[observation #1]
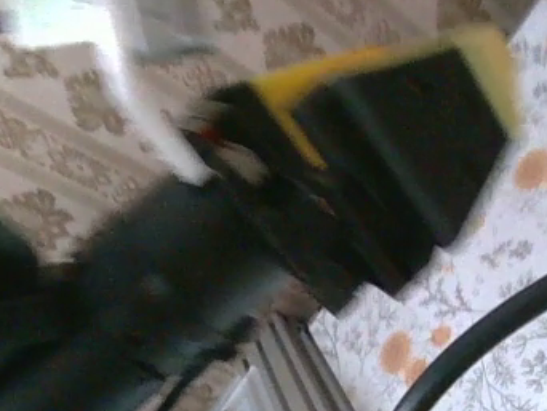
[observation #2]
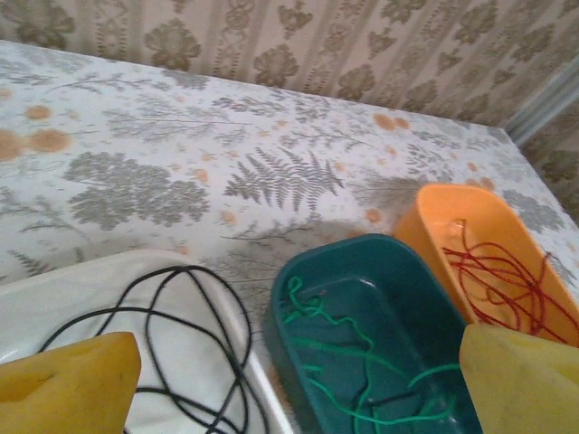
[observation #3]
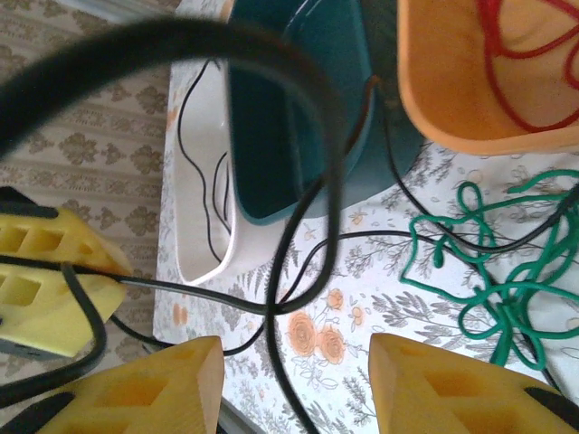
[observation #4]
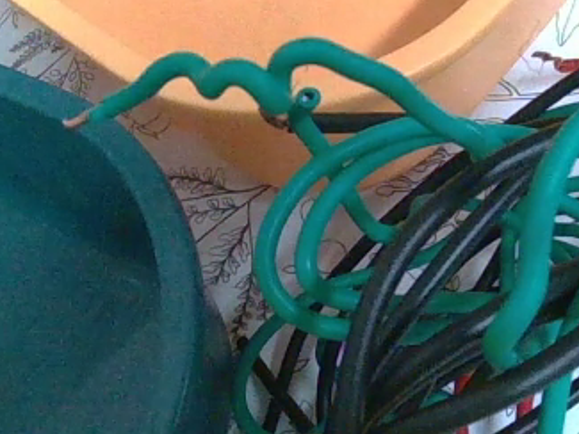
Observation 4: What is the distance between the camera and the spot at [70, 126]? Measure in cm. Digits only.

12.0

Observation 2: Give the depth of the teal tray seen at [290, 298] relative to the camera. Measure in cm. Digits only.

31.4

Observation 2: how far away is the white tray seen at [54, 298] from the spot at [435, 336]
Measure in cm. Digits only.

30.3

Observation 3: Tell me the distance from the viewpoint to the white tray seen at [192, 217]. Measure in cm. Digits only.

45.4

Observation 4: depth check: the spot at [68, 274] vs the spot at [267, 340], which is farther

spot at [68, 274]

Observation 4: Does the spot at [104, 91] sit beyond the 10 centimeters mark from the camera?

Yes.

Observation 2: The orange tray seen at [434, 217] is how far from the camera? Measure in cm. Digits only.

44.5

